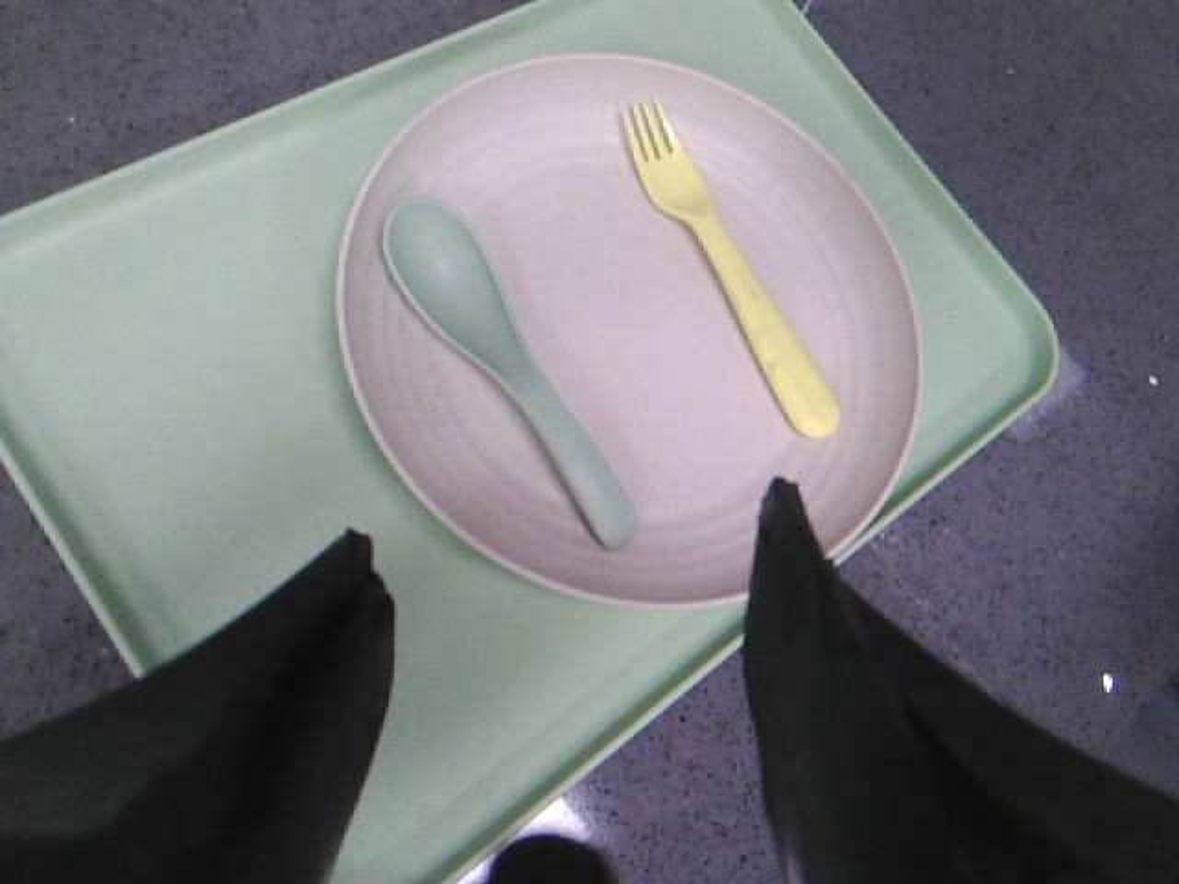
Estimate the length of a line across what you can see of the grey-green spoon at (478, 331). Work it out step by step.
True size ≈ 14.9 cm
Opposite edges: (403, 205), (609, 548)
Size in pixels = sqrt((609 - 403)^2 + (548 - 205)^2) = 400 px
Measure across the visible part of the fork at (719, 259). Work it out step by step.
True size ≈ 16.7 cm
Opposite edges: (628, 107), (825, 435)
Size in pixels = sqrt((825 - 628)^2 + (435 - 107)^2) = 383 px
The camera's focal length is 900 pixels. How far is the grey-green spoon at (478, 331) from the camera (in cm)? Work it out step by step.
Distance from the camera = focal length * true size / size in pixels = 900 * 14.9 / 400 = 33.5 cm
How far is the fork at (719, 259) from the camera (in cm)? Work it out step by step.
Distance from the camera = focal length * true size / size in pixels = 900 * 16.7 / 383 = 39.2 cm
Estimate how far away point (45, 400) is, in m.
0.30
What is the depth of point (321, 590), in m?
0.10
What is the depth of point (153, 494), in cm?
30.0
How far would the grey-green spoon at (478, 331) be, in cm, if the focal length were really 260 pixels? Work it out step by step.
Distance from the camera = focal length * true size / size in pixels = 260 * 14.9 / 400 = 9.7 cm
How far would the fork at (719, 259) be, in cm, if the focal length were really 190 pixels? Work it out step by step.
Distance from the camera = focal length * true size / size in pixels = 190 * 16.7 / 383 = 8.3 cm
